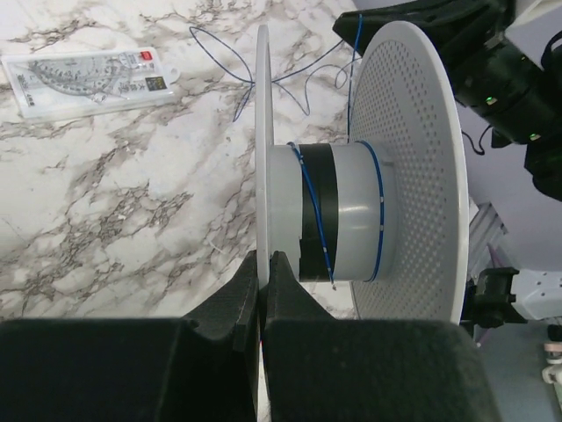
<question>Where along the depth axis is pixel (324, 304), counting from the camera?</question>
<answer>20.6 inches</answer>
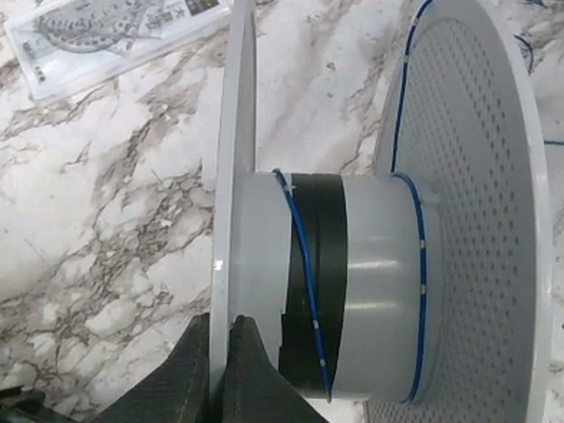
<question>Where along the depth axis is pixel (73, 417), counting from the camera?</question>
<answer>15.8 inches</answer>
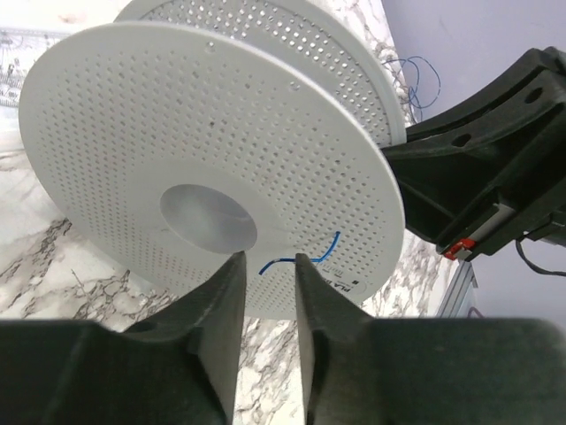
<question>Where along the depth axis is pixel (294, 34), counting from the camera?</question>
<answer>6.5 inches</answer>
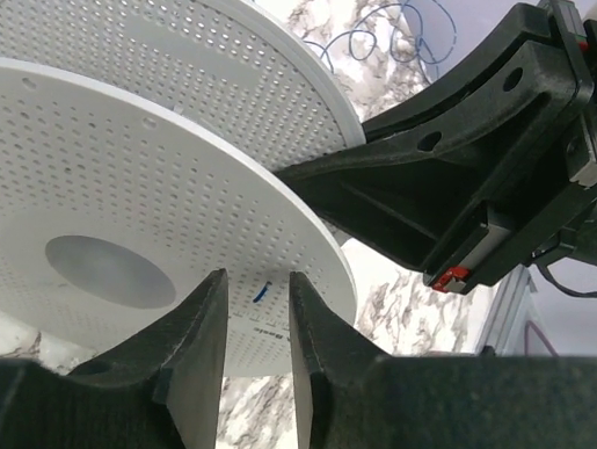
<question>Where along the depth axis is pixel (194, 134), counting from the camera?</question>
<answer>4.4 inches</answer>
